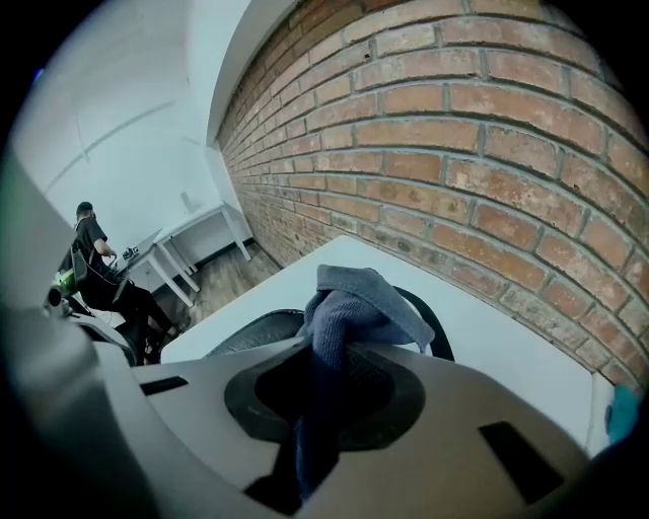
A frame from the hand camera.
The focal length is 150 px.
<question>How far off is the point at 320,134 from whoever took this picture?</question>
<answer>Roughly 34.1 centimetres.</answer>
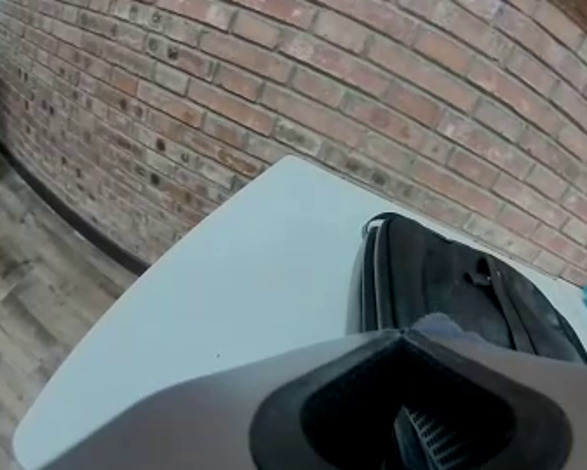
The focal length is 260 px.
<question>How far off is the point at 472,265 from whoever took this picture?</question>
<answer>Roughly 23.9 centimetres.</answer>
